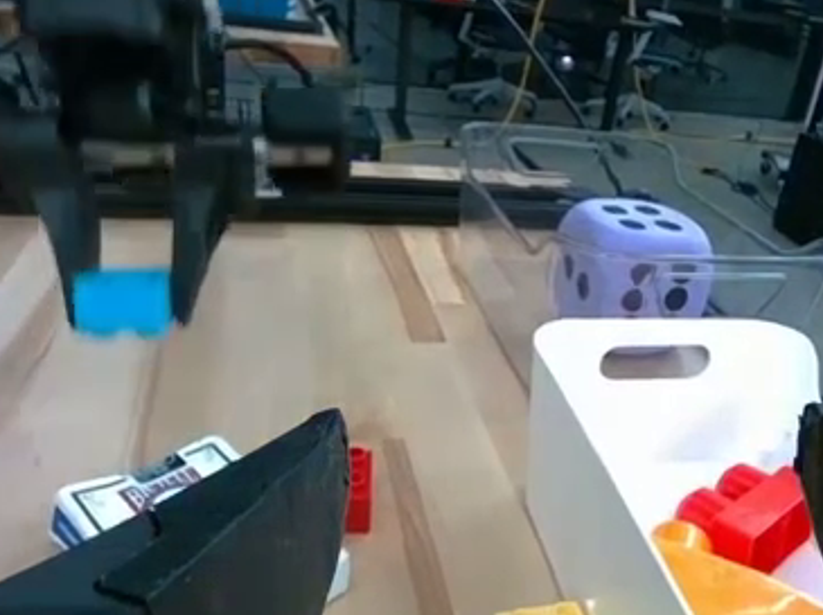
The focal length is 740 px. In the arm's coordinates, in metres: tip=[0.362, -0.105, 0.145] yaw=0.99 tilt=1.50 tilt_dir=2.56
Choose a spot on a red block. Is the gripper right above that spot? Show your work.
Red block: pixel (747, 512)
Spot straight below the gripper: below the picture
Offset right in the picture ≈ 0.094 m
Offset up in the picture ≈ 0.148 m
Picture right, in the arm's axes = (cos(yaw), sin(yaw)) = (cos(0.99), sin(0.99)) = (0.549, 0.836)
Picture up, in the arm's axes = (-sin(yaw), cos(yaw)) = (-0.836, 0.549)
Move = offset right * picture right + offset up * picture up = 0.094 * (0.549, 0.836) + 0.148 * (-0.836, 0.549) = (-0.072, 0.160) m
Target = tip + move = (0.362, -0.105) + (-0.072, 0.160) = (0.290, 0.055) m
Distance to move = sqrt((-0.072)^2 + 0.160^2) = 0.175 m
Lined up (within 0.02 m)? 0.175 >= 0.02, so no
